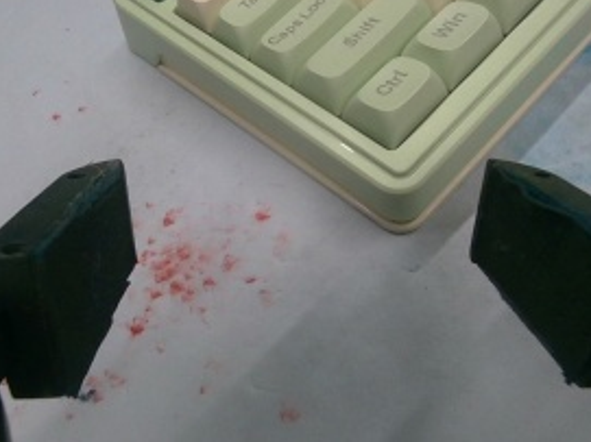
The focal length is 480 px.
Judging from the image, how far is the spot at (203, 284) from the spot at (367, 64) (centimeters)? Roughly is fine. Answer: about 8 cm
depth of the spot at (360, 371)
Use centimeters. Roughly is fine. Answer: about 12 cm
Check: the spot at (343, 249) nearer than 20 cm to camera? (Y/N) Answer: Y
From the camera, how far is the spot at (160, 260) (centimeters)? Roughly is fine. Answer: about 15 cm
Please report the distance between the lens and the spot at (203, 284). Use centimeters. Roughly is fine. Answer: about 14 cm
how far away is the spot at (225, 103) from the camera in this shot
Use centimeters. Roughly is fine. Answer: about 16 cm
